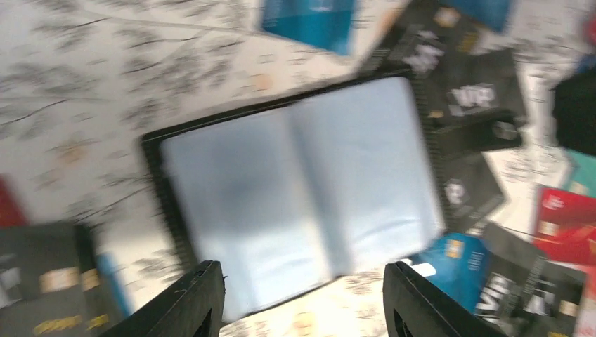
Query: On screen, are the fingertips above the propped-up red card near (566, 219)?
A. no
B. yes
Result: A. no
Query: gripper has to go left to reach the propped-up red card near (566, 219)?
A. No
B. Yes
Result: A. No
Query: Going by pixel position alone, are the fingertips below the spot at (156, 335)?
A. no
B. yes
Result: A. no
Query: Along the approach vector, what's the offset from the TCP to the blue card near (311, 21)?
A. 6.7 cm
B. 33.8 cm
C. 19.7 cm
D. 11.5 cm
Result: D. 11.5 cm
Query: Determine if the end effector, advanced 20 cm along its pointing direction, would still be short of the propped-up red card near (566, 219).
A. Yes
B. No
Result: B. No
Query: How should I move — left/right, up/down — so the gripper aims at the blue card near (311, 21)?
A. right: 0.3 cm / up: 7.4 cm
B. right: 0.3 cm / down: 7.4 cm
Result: A. right: 0.3 cm / up: 7.4 cm
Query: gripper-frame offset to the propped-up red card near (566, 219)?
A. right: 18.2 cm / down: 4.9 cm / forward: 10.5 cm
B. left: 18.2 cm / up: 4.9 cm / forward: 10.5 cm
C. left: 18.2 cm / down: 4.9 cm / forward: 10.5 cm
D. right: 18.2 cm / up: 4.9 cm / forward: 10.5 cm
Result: A. right: 18.2 cm / down: 4.9 cm / forward: 10.5 cm
